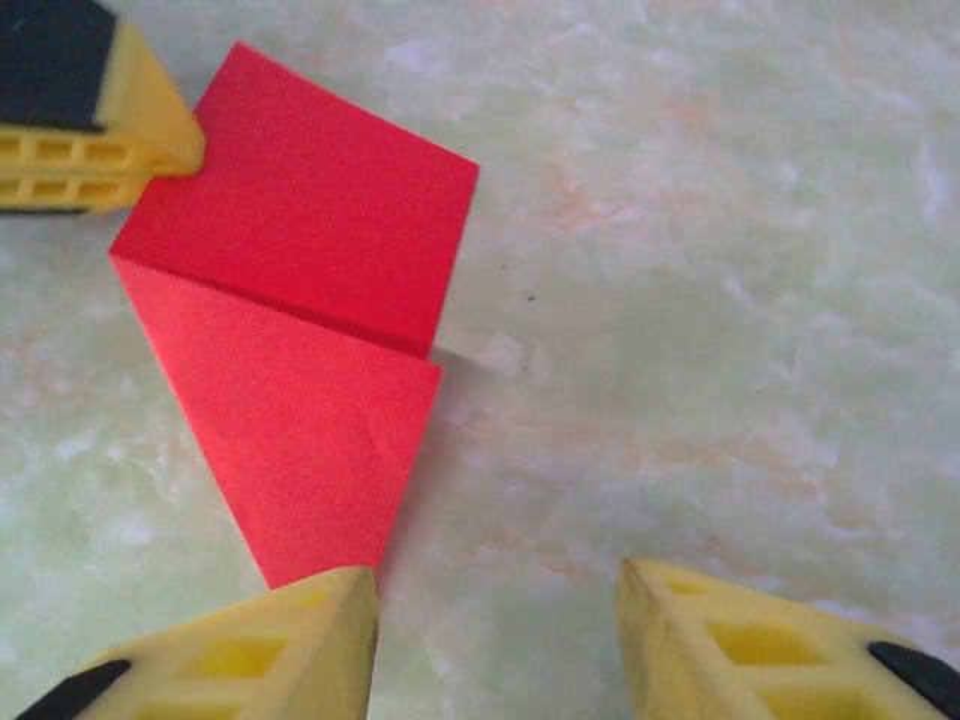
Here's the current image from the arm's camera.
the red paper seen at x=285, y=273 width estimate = 3.8 in
